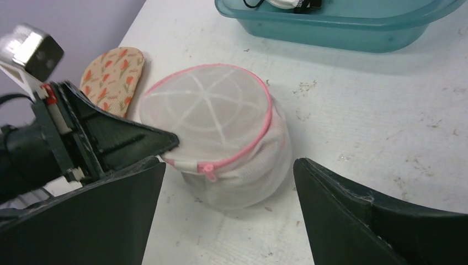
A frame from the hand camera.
The teal plastic tub located at column 371, row 26 would linger in the frame longest under a pan in which direction, right or left?
A) left B) right
Answer: B
After spinning the image half a turn, is the teal plastic tub located at column 371, row 26 on the right-hand side?
A) yes B) no
Answer: B
